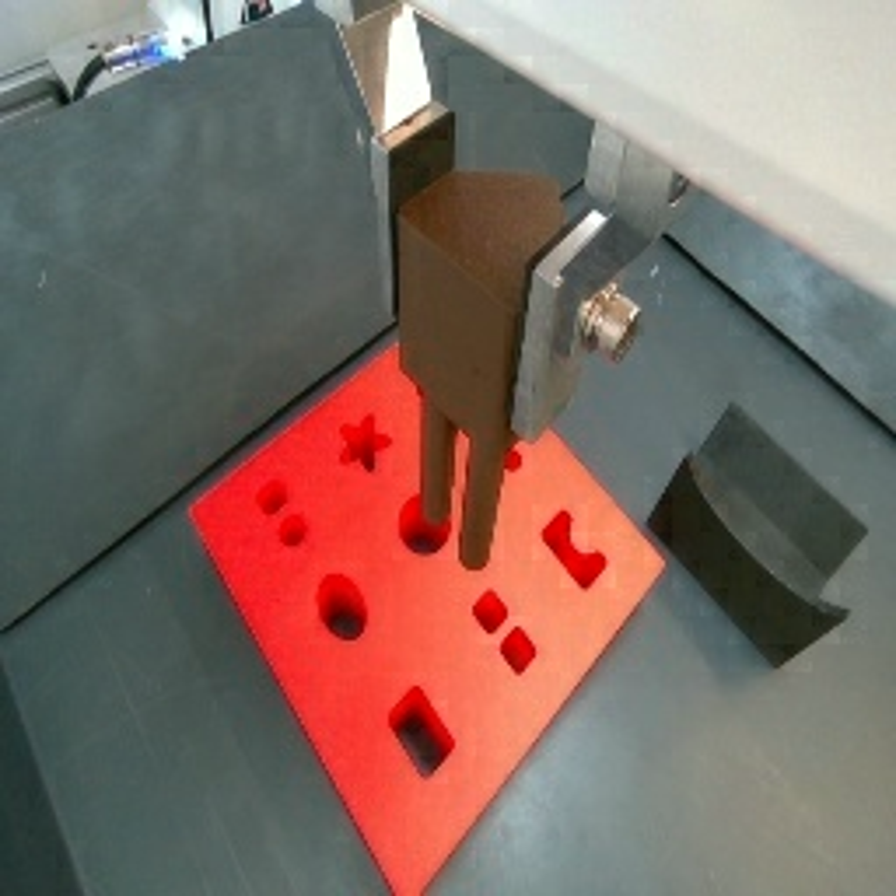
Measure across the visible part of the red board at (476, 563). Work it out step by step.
Physical size ≈ 22.7 cm
Edges: (295, 707), (586, 477)
Size in the image = sqrt((586 - 295)^2 + (707 - 477)^2) = 371 px
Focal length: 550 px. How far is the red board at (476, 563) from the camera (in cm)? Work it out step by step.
Distance from the camera = focal length * physical size / size in the image = 550 * 22.7 / 371 = 33.7 cm
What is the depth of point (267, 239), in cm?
43.7
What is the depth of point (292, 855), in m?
0.328
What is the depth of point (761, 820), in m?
0.353
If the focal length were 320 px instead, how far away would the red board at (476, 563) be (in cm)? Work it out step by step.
Distance from the camera = focal length * physical size / size in the image = 320 * 22.7 / 371 = 19.6 cm
